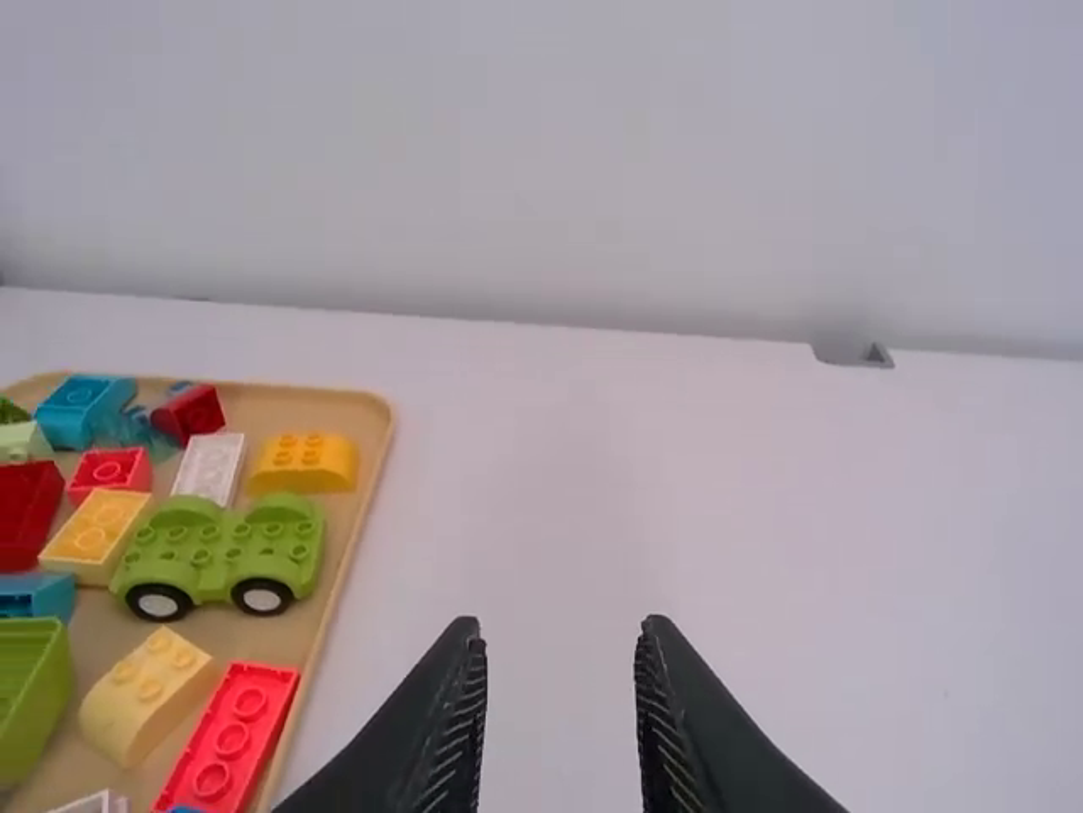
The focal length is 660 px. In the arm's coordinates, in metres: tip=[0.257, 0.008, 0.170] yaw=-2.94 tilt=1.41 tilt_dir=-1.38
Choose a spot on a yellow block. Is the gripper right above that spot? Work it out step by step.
Yellow block: pixel (305, 461)
Where the gripper would land: below the image
Offset right in the image: about -0.140 m
Offset up in the image: about 0.244 m
Image right, in the arm's axes = (cos(yaw), sin(yaw)) = (cos(-2.94), sin(-2.94)) = (-0.980, -0.200)
Image up, in the arm's axes = (-sin(yaw), cos(yaw)) = (0.200, -0.980)
Move = offset right * image right + offset up * image up = -0.140 * (-0.980, -0.200) + 0.244 * (0.200, -0.980) = (0.186, -0.211) m
Target = tip + move = (0.257, 0.008) + (0.186, -0.211) = (0.443, -0.203) m
Length of the move = sqrt(0.186^2 + (-0.211)^2) = 0.281 m
Lined up (within 0.02 m)? 0.281 >= 0.02, so no
